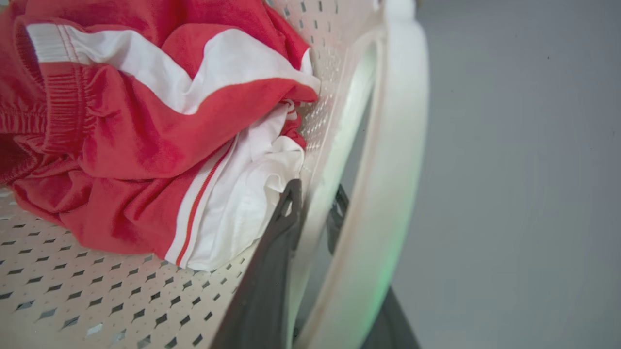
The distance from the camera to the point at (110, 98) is 14.5 cm.
